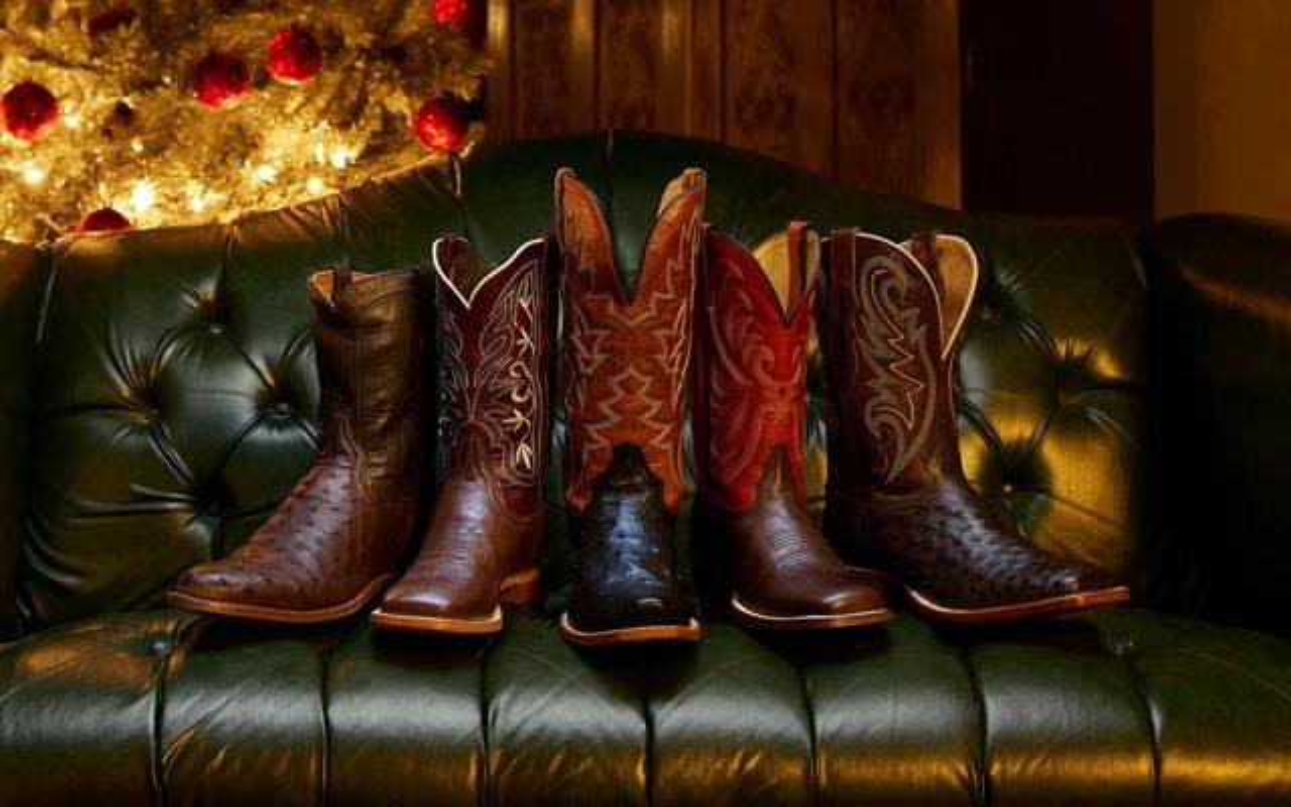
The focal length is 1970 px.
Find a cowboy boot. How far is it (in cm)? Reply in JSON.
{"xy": [628, 416], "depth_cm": 167.9}
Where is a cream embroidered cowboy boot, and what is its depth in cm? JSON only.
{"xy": [920, 440], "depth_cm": 171.1}
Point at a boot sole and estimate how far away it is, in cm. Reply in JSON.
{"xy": [1013, 610], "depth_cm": 154.8}
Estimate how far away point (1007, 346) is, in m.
1.904
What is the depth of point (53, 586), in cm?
181.1
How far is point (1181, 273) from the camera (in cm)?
186.5
